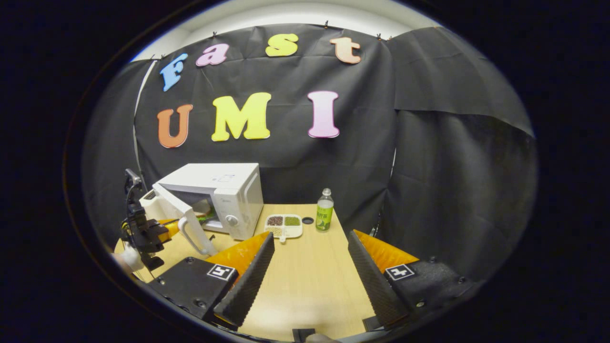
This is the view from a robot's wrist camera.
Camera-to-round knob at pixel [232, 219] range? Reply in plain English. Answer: Measured from the camera, the round knob at pixel [232, 219] is 18.0in away.
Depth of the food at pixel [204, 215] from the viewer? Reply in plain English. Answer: The food at pixel [204, 215] lies at roughly 21.0in from the camera.
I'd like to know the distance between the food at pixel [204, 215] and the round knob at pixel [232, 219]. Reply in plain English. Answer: A straight line from the food at pixel [204, 215] to the round knob at pixel [232, 219] would be 8.2in long.
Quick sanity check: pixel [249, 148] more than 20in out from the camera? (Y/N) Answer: Y.
